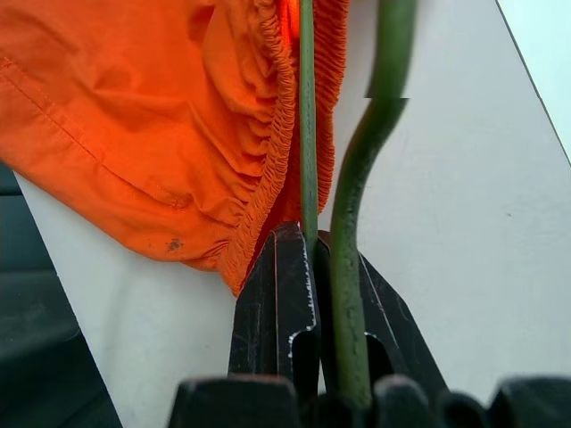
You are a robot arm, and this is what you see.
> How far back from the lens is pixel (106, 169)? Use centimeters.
19.1cm
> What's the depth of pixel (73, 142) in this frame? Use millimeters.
194mm
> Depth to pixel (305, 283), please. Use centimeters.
6.6cm
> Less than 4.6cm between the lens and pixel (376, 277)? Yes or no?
No
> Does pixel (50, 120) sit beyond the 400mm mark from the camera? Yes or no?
No
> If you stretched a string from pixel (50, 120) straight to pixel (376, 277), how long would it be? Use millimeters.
203mm
